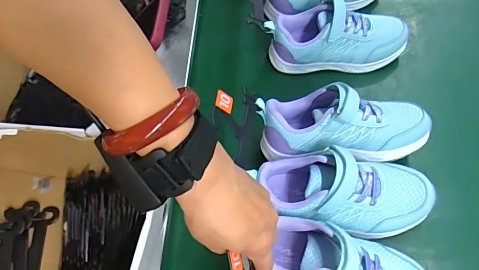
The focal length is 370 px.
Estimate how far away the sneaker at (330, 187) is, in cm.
39.5
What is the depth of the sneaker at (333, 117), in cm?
42.9
